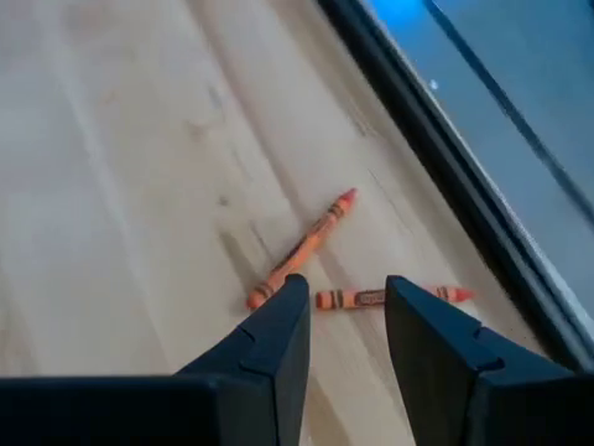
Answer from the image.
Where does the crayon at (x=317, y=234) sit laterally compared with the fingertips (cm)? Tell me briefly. Just about 1.0 centimeters to the left.
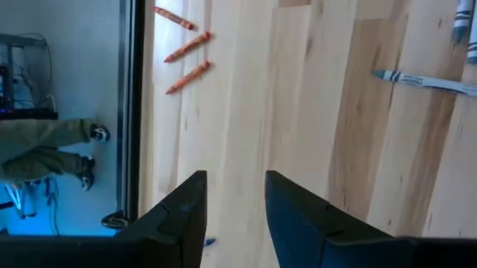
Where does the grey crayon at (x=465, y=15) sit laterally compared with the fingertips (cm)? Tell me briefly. Just about 18.5 centimeters to the right.
